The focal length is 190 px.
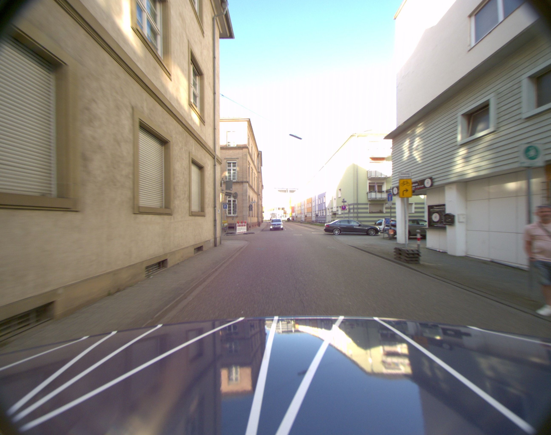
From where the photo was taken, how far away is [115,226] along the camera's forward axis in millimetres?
3919

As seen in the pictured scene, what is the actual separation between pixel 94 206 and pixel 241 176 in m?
20.6

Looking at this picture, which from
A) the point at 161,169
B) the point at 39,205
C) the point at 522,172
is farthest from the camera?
the point at 161,169

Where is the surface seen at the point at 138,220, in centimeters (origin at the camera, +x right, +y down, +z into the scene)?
(-324, 1, 453)

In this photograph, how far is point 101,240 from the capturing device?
3.62m

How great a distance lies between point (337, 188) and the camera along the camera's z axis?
105 feet

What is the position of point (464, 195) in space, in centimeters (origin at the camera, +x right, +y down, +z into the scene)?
(738, -94, 759)

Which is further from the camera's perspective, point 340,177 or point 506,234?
point 340,177

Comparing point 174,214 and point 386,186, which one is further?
point 386,186

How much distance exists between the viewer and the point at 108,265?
376 cm

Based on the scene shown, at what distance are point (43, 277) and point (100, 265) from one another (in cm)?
90

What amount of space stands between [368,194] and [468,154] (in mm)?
18839

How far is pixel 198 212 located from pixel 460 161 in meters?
10.5

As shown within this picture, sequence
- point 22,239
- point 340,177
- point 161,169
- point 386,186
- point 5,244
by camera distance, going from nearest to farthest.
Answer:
point 5,244 < point 22,239 < point 161,169 < point 386,186 < point 340,177

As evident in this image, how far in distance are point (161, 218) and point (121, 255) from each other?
1560 millimetres

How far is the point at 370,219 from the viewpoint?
25.2m

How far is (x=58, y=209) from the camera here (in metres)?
2.89

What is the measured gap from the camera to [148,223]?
494 cm

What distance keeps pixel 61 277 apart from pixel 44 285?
0.79ft

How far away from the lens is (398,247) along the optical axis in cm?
1064

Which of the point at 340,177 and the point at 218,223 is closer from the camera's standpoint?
the point at 218,223

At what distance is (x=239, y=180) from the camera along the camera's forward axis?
23.4 meters

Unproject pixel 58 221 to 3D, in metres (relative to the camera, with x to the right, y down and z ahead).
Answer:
(-3.23, 0.03, 2.87)
